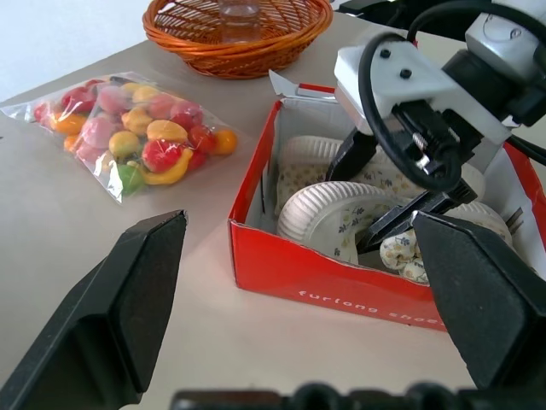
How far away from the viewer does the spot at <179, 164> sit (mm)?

316 mm

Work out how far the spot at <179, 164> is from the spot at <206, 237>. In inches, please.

3.2 in

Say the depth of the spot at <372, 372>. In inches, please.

7.9 in

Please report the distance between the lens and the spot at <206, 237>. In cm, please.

28.2 cm

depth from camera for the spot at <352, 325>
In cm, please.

22.3 cm

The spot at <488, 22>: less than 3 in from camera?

no

